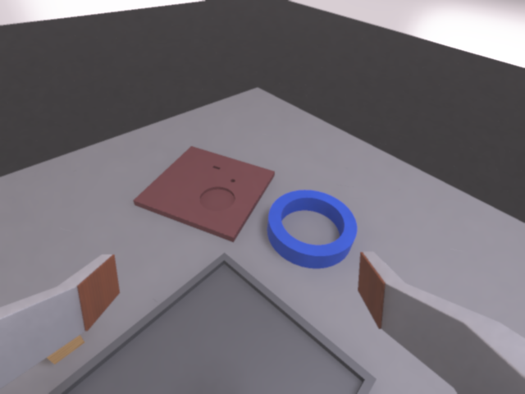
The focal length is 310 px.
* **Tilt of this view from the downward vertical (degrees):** 47
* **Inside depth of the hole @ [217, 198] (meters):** 0.005
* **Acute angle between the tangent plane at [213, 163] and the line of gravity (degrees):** 87
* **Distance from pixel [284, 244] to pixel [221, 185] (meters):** 0.135
